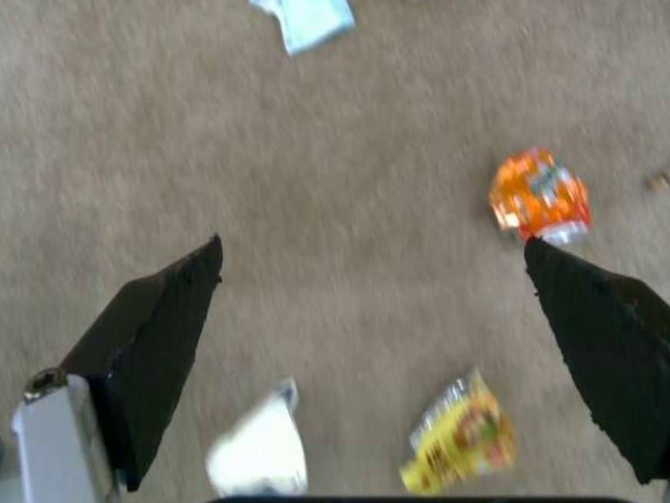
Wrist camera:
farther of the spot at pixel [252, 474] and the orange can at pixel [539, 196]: The orange can at pixel [539, 196]
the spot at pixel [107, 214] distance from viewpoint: 380 mm
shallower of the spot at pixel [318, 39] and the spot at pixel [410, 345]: The spot at pixel [410, 345]
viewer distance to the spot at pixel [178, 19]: 435 mm
